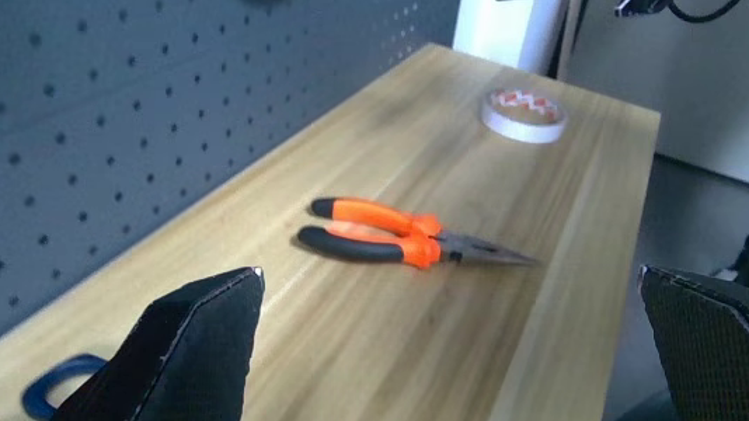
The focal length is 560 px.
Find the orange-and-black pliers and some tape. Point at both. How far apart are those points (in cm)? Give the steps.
Orange-and-black pliers: at (418, 240), depth: about 35.4 cm
Tape: at (518, 114), depth: about 52.6 cm
Difference in the image plane: about 15.6 cm
Depth difference = 52.6 - 35.4 = 17.2 cm
Total distance = sqrt(difference in the image plane^2 + depth difference^2) = sqrt(15.6^2 + 17.2^2) = 23.2 cm
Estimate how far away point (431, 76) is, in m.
0.59
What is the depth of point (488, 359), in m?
0.30
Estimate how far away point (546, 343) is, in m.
0.32
